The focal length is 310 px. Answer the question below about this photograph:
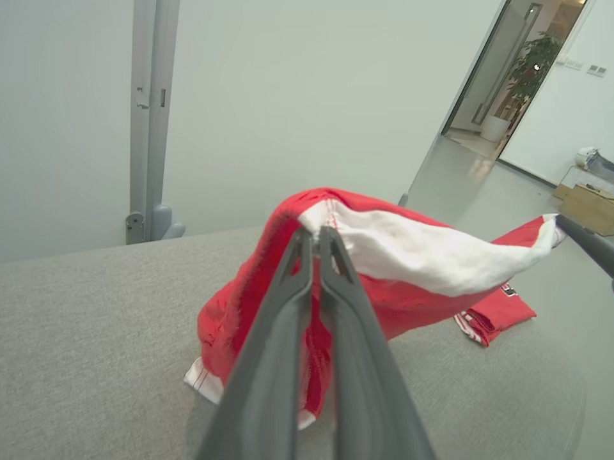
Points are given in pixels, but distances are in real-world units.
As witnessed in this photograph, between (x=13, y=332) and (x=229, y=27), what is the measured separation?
585 mm

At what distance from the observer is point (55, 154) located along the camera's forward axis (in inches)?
20.66

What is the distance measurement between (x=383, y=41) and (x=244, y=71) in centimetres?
39.8

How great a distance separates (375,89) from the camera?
875 millimetres

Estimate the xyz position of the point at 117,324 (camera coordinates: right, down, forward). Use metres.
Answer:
(-0.187, 0.094, 0.304)

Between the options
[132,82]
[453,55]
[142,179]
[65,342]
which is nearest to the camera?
[65,342]

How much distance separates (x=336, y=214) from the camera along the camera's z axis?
0.108 metres

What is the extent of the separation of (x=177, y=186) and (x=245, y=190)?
0.589 feet

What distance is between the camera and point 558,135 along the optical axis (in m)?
3.249

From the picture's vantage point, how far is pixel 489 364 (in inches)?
16.58

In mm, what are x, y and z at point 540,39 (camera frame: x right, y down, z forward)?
(2858, -2341, 3643)

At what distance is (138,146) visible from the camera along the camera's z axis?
1.972 ft

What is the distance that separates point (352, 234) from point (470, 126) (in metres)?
5.267

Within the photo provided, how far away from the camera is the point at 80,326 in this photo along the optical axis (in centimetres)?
29.2

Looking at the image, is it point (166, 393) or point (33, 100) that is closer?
point (166, 393)

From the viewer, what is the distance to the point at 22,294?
11.99 inches

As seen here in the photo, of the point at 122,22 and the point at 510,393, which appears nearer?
the point at 510,393

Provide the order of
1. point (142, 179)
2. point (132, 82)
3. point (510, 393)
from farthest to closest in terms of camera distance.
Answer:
point (142, 179) > point (132, 82) > point (510, 393)

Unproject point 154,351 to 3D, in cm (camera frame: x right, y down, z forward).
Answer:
(-14.3, 11.4, 29.1)

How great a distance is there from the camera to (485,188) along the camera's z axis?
269.3 cm

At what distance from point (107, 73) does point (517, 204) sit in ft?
9.652

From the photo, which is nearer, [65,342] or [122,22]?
[65,342]

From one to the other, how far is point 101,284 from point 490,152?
4684 millimetres
